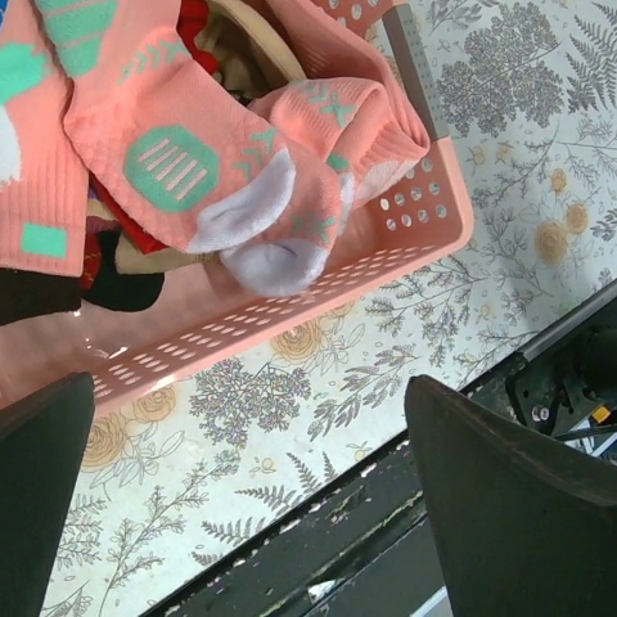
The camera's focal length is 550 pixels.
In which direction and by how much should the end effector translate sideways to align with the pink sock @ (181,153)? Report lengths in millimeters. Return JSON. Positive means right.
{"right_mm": -39}
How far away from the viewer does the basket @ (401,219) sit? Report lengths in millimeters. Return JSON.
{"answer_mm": 372}
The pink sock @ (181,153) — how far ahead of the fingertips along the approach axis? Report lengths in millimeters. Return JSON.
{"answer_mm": 176}
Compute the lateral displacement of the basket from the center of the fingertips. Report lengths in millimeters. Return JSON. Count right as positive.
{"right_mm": 98}
